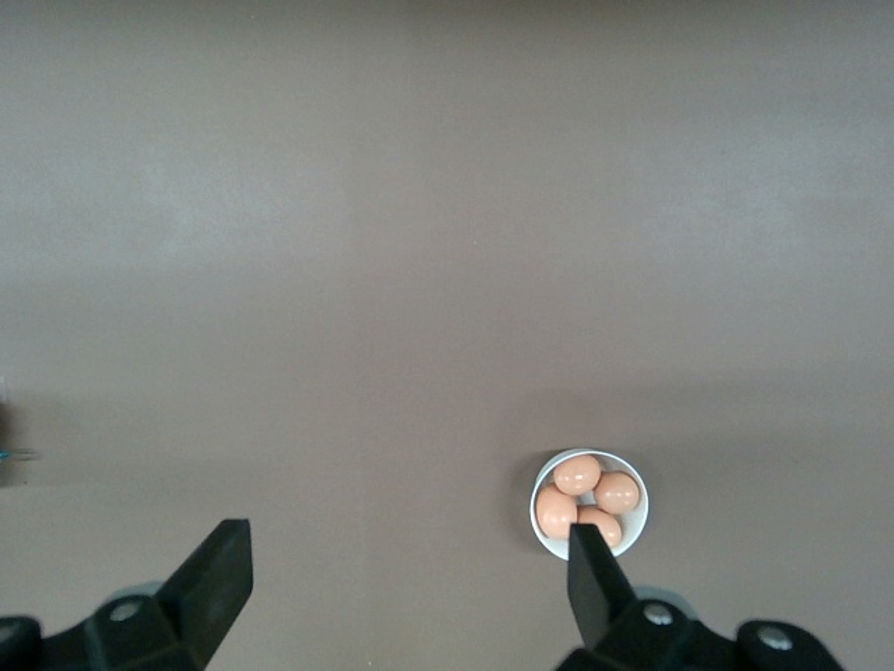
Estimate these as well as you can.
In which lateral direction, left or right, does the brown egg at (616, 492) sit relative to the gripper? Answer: right
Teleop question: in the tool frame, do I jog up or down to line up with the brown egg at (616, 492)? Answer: down
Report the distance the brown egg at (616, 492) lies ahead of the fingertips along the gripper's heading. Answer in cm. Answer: 35.3 centimetres
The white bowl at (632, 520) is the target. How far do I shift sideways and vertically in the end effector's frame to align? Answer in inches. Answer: right by 7.8 inches / down by 6.6 inches
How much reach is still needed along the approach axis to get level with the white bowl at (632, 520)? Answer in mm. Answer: 359 millimetres
